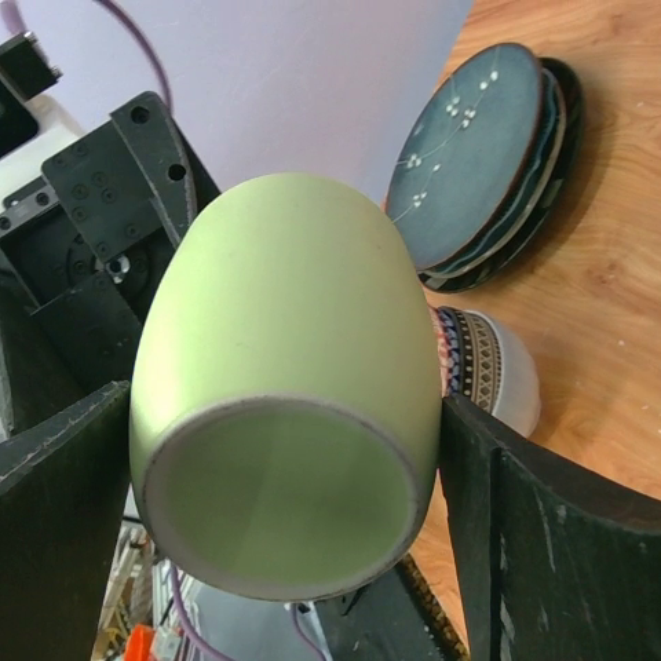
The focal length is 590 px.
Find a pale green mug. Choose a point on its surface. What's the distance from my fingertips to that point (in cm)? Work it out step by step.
Where the fingertips would meet: at (286, 398), depth: about 14.9 cm
Pale green mug: at (285, 400), depth: about 10.2 cm
Ahead = object depth - fingertip depth = 10.2 - 14.9 = -4.7 cm
Right of the fingertips: about 0.2 cm
Down from the fingertips: about -0.5 cm
Straight-line distance = sqrt(ahead^2 + right^2 + down^2) = sqrt((-4.7)^2 + 0.2^2 + (-0.5)^2) = 4.7 cm
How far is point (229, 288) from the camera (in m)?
0.12
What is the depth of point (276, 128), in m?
0.76
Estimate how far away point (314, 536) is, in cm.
12.0
